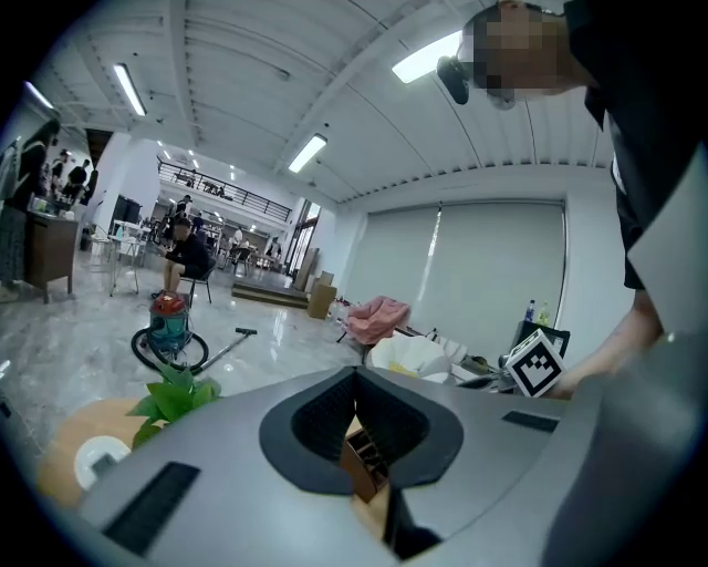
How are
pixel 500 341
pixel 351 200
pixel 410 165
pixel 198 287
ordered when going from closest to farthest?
pixel 500 341, pixel 410 165, pixel 198 287, pixel 351 200

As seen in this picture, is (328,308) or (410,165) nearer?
(410,165)

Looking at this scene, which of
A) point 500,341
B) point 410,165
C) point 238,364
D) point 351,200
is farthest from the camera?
point 351,200

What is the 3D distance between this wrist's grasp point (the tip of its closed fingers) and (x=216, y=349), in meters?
1.716

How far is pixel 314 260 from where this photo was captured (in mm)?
4442

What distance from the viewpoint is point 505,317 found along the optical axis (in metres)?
1.476

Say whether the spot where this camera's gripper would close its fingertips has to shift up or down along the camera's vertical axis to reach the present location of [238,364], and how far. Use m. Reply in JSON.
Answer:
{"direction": "down", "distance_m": 0.608}

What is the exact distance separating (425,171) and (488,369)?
2.719 meters

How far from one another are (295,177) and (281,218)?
286.1cm

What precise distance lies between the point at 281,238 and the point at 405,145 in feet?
17.591

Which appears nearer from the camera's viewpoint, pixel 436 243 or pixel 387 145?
pixel 387 145

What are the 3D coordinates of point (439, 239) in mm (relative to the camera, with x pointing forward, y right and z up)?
(2274, 1317, 679)

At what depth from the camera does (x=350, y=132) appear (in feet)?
5.770

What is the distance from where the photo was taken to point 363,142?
1.892 meters

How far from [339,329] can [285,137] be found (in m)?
3.363

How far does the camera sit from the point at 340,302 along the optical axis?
10.366 ft

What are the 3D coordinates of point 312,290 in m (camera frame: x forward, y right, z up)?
(3.581, -0.837, -0.116)

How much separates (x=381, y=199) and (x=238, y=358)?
3254 mm

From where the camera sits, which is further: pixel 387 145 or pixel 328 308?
pixel 328 308

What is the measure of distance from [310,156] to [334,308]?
100.84 inches

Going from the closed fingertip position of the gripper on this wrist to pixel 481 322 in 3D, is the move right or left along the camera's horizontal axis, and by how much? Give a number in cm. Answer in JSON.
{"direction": "right", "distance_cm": 153.9}

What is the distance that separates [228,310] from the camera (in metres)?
2.103

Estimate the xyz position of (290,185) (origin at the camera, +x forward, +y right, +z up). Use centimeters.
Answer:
(330.5, -135.4, 223.7)

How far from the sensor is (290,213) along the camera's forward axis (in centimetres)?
581.7

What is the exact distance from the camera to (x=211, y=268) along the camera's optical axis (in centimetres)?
187.9

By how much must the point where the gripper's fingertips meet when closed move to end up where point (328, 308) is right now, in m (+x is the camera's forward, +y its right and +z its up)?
(3.245, -0.475, -0.414)

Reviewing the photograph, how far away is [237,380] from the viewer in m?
0.992
